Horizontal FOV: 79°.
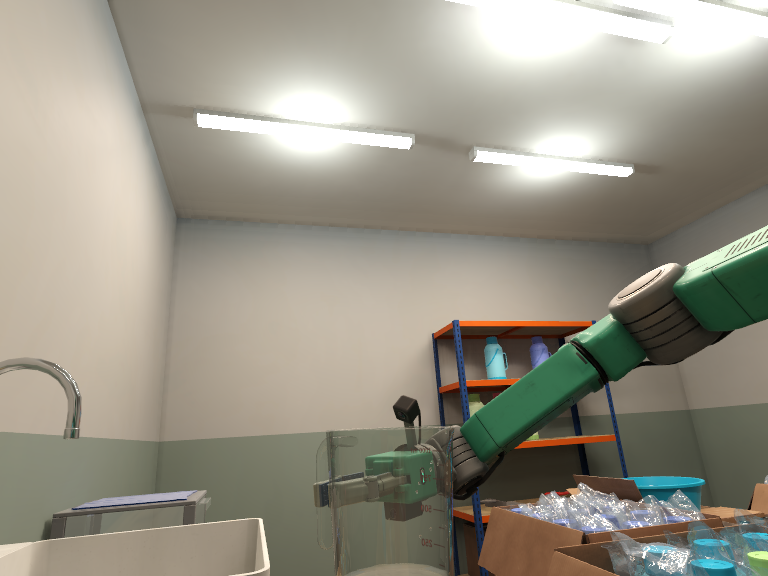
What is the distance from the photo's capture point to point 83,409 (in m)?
1.649

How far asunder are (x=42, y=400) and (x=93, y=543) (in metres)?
0.485

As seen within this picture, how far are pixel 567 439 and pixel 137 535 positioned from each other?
9.565 feet

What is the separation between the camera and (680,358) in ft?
1.825

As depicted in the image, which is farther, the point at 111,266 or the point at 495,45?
the point at 495,45

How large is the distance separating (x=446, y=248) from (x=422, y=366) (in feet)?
3.479

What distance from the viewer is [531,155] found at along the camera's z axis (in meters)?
2.973

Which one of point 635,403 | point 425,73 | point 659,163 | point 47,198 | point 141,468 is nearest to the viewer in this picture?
point 47,198

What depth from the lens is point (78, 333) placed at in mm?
1585

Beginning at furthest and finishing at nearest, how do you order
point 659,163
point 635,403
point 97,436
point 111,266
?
point 635,403 > point 659,163 > point 111,266 > point 97,436

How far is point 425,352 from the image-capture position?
3.691m

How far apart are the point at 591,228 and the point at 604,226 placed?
109mm

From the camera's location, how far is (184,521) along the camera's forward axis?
4.723 ft

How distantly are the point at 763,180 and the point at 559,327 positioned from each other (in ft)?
6.101

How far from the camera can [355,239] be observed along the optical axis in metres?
3.840

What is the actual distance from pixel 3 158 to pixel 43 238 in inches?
10.96

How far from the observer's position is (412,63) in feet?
7.236

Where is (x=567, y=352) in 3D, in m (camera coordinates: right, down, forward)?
(0.242, 0.085, 0.615)

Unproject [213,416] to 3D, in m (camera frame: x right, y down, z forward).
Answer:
(-1.148, 0.866, 3.147)

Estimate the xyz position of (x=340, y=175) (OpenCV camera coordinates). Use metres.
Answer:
(-0.288, -0.745, 3.094)

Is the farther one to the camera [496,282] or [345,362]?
[496,282]

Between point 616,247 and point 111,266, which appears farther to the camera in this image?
point 616,247

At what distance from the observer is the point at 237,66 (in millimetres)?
2155
